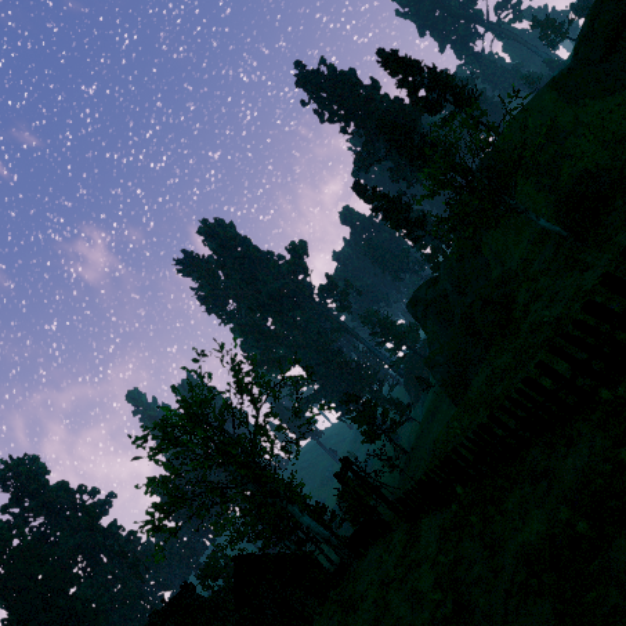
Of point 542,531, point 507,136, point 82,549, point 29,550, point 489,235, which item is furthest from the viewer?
point 82,549

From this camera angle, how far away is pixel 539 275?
28502 millimetres

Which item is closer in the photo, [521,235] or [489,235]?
[521,235]

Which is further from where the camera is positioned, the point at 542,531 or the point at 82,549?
the point at 82,549

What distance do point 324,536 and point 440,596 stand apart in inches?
679

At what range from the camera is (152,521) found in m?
26.8

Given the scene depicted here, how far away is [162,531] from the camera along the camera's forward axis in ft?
85.6

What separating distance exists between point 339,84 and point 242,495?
6313cm

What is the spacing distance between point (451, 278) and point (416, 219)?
10.7 metres

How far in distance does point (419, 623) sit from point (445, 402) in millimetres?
42075

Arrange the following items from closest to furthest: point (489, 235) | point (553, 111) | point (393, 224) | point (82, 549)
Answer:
point (553, 111), point (489, 235), point (393, 224), point (82, 549)

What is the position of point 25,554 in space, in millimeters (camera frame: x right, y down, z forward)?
(-43753, 37515, 72317)

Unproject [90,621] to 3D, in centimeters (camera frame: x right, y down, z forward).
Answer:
(-3271, 4622, 6862)

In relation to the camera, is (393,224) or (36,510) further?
(36,510)

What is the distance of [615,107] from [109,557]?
313ft

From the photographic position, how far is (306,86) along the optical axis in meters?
78.1

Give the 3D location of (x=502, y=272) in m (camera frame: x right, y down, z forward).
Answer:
(17.59, -3.67, 39.10)

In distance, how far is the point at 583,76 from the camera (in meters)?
33.1

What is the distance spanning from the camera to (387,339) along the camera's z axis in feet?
251

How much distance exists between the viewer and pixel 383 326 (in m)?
77.6

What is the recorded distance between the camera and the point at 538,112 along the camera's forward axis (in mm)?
36517

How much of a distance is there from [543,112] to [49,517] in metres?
97.3

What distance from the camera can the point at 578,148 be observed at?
32051mm
